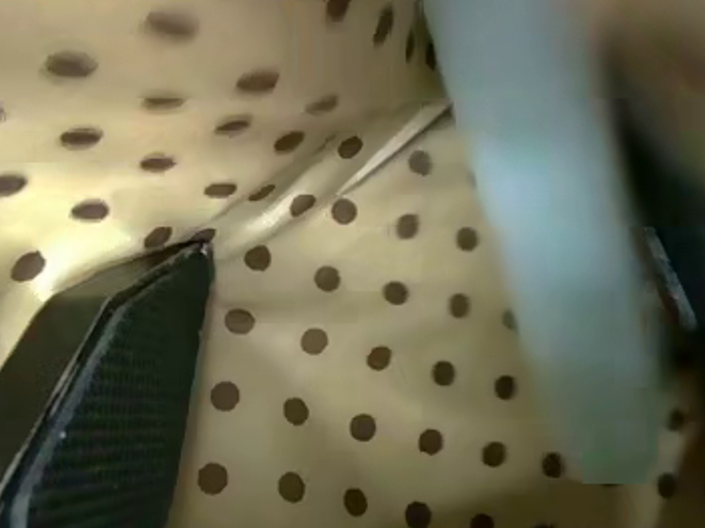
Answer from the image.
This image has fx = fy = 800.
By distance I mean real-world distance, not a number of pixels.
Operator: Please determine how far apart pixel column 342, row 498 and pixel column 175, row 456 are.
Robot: about 2.3cm
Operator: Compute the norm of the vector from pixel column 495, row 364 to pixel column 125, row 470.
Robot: about 5.1cm
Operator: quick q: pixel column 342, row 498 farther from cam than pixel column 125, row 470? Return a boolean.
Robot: true
